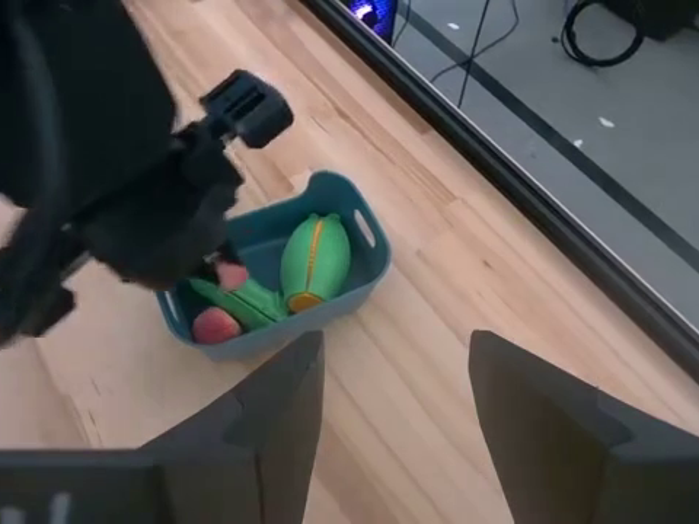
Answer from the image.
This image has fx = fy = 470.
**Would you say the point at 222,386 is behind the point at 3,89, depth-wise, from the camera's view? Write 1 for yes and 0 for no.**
1

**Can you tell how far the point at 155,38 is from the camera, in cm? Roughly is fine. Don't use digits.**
fifty-one centimetres

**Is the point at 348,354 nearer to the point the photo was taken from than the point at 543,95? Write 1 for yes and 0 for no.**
1

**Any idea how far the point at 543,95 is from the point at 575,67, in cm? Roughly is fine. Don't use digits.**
twenty-three centimetres

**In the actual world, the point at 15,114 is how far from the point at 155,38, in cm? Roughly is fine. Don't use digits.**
forty-five centimetres

